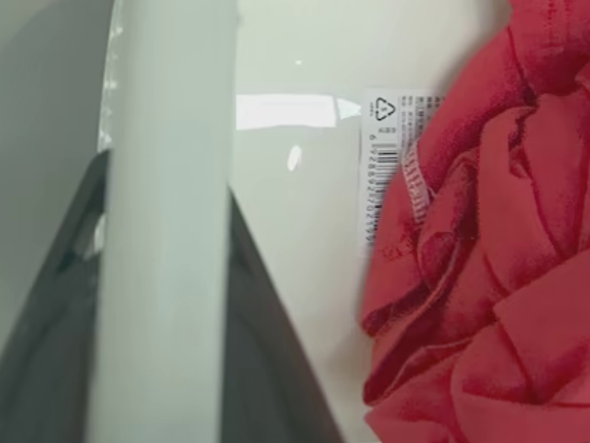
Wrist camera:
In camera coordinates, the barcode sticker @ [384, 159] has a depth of 22.5 cm.
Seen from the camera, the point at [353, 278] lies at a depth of 22.5 cm.
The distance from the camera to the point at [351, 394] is 22.6 cm.
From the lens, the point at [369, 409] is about 22.5 cm away.
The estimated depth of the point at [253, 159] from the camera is 21.4 cm.
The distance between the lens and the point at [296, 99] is 21.7 cm.
